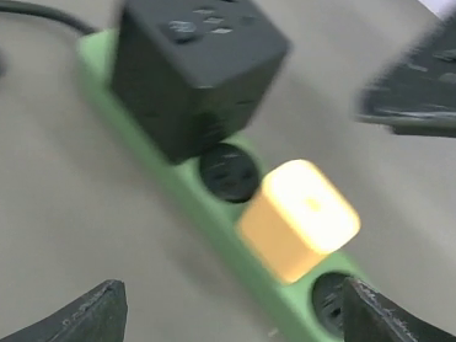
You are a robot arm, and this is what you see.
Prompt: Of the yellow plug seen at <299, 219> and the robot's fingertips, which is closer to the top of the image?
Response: The yellow plug seen at <299, 219> is closer to the top edge than the robot's fingertips.

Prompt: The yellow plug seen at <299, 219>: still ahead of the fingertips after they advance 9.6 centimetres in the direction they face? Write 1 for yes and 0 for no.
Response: 0

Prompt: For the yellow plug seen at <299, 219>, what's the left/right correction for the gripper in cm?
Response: Close to 3 centimetres to the right.

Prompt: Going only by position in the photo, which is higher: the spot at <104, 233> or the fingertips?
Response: The spot at <104, 233> is higher in the photo.

